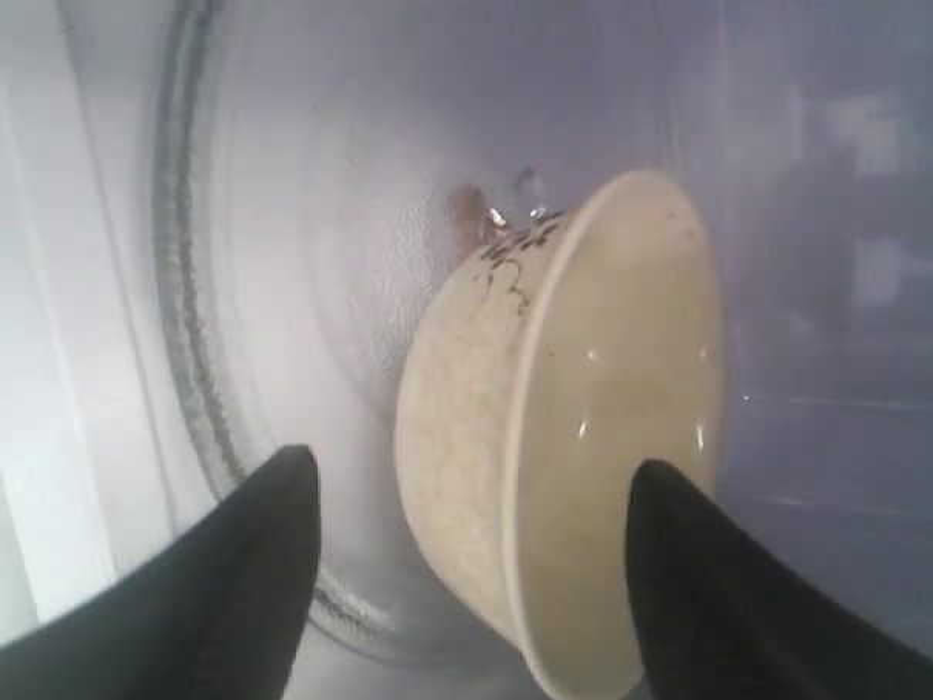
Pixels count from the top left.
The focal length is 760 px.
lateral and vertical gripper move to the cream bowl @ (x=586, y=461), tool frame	29 millimetres right, then 39 millimetres down
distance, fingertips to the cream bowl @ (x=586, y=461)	102 millimetres
